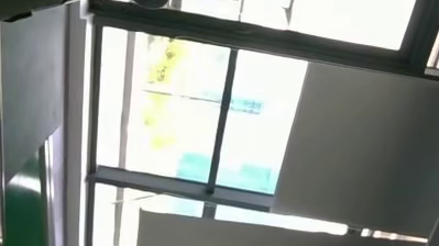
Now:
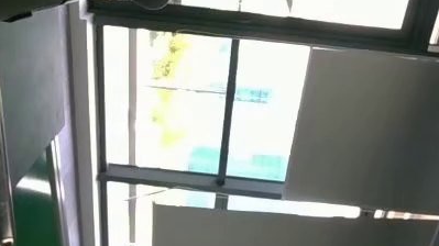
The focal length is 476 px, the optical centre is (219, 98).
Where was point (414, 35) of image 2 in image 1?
[411, 57]
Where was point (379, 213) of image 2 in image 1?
[365, 232]
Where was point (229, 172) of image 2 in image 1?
[218, 182]
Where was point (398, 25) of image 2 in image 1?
[397, 46]
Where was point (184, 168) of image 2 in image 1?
[173, 174]
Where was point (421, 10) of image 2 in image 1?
[421, 32]
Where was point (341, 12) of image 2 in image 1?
[340, 29]
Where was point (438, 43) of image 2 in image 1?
[434, 66]
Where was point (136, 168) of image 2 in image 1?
[126, 171]
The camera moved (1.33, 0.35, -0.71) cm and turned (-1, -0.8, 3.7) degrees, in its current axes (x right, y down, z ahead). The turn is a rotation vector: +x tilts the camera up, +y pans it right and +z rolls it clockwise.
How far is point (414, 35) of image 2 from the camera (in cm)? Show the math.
In image 1: (411, 57)
Lens distortion: small
With the camera's turn undone = (411, 57) rotated by (1, 0.8, -3.7) degrees = (416, 36)
Shift in x = 416 - 414 = 2 px, too small to triangulate
Depth ≈ 302.7 cm
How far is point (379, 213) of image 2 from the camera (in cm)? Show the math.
In image 1: (365, 232)
Lens distortion: small
With the camera's turn undone = (365, 232) rotated by (1, 0.8, -3.7) degrees = (380, 214)
Shift in x = 380 - 379 = 1 px, too small to triangulate
Depth ≈ 339.4 cm
